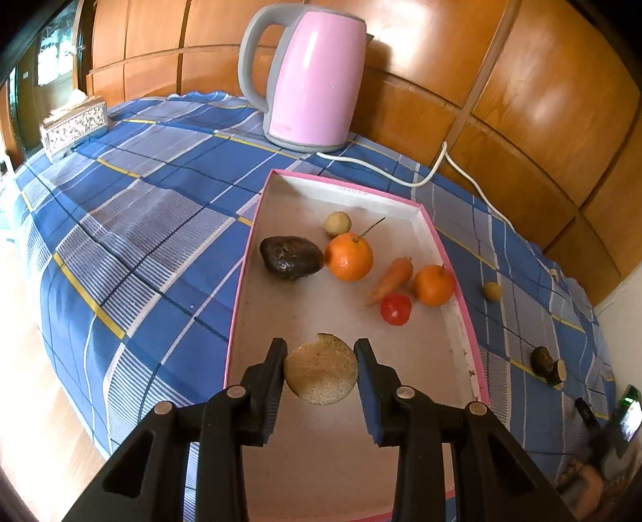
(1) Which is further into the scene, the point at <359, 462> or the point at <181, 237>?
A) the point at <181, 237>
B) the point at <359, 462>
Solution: A
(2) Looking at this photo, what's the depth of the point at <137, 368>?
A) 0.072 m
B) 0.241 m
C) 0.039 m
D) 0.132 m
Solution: D
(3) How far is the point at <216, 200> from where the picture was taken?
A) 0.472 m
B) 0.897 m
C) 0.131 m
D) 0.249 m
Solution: D
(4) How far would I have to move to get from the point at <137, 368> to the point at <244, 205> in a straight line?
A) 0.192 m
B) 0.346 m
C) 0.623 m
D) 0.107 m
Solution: A
